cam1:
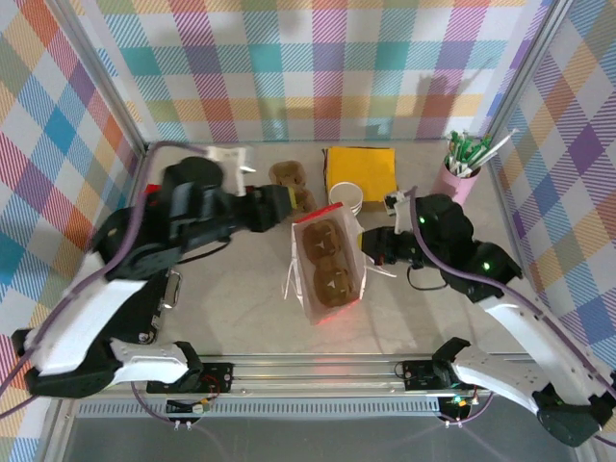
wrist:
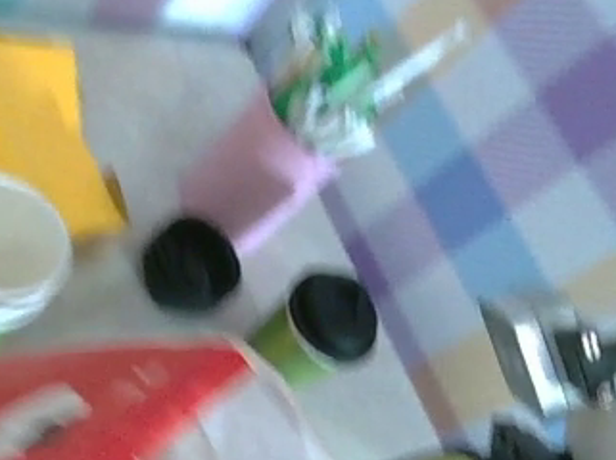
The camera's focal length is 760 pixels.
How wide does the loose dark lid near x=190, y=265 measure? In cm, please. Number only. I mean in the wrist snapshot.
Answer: 8.6
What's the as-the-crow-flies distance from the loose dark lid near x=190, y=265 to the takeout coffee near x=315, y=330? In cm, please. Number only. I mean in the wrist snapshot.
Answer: 14.0
